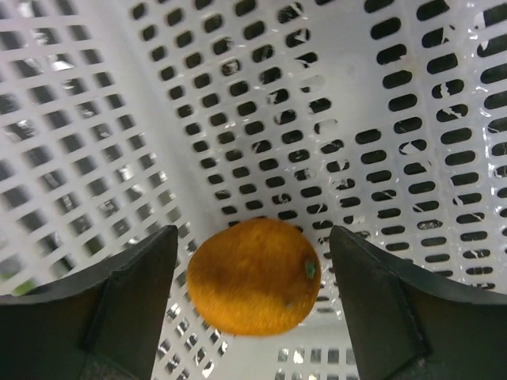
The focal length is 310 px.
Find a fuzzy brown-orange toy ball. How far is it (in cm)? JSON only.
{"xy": [254, 273], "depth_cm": 12.6}
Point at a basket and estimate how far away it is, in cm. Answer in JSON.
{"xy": [201, 116], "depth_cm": 15.6}
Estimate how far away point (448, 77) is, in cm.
11.6
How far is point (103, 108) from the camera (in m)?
0.136
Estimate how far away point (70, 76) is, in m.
0.127
